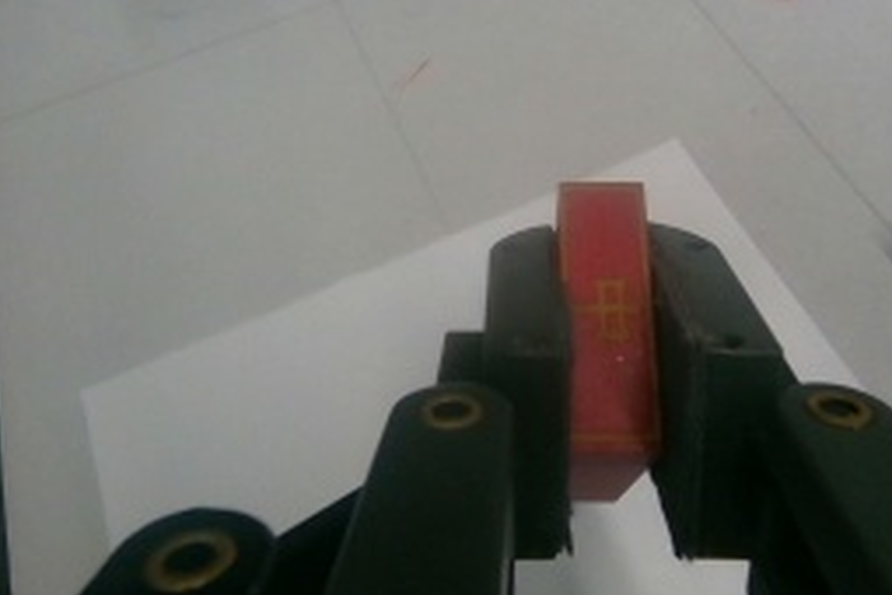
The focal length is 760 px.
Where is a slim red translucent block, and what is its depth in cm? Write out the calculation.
Pixel: (599, 208)
Endpoints: (601, 182), (617, 500)
Apparent size = sqrt((617 - 601)^2 + (500 - 182)^2) = 318 px
Real size: about 4.1 cm
Depth = focal length * real size / apparent size = 760 * 4.1 / 318 = 9.8 cm
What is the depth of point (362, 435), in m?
0.158
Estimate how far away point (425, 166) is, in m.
0.194
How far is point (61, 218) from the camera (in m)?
0.193
